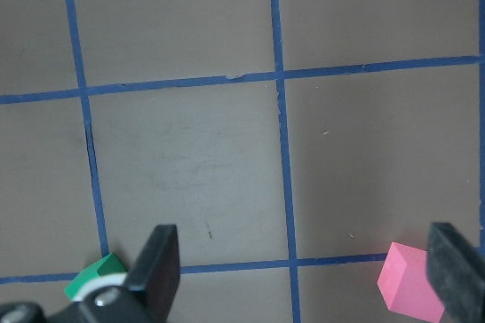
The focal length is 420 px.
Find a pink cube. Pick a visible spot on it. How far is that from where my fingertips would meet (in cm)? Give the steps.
Where the fingertips would meet: at (302, 231), depth ≈ 15.9 cm
Pink cube: at (409, 294), depth ≈ 45.9 cm
Ahead = object depth − fingertip depth = 45.9 − 15.9 = 30.0 cm
Right of the fingertips ≈ 13.9 cm
Down from the fingertips ≈ 14.2 cm
Straight-line distance = √(ahead² + right² + down²) = √(30.0² + 13.9² + 14.2²) = 36.0 cm
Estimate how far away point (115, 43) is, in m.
0.49
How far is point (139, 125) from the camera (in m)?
0.51
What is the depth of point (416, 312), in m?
0.46
